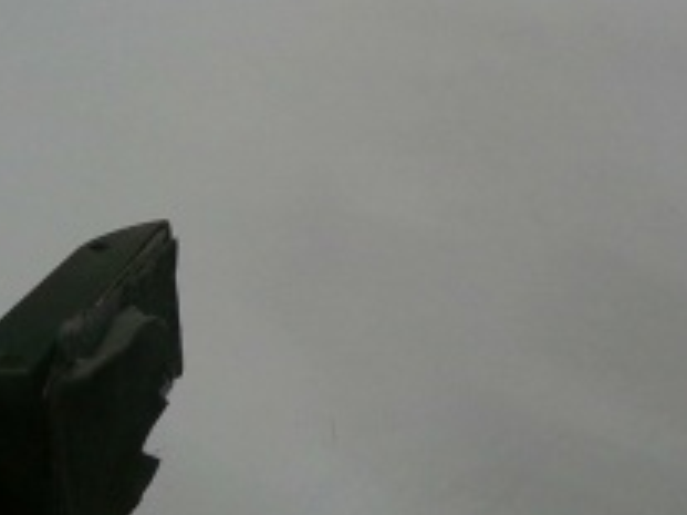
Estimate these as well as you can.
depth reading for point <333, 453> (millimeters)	172
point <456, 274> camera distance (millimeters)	181
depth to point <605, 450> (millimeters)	154
